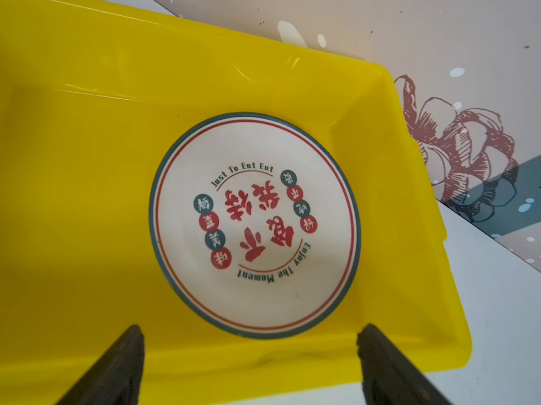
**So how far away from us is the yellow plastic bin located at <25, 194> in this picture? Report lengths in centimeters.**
20.9cm

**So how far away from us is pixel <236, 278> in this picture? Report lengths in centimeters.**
24.4cm

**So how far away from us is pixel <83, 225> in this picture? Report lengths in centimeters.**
21.9cm

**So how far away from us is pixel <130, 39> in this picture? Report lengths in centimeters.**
21.5cm

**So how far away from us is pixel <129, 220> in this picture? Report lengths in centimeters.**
23.2cm

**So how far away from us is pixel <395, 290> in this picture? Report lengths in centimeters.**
25.3cm

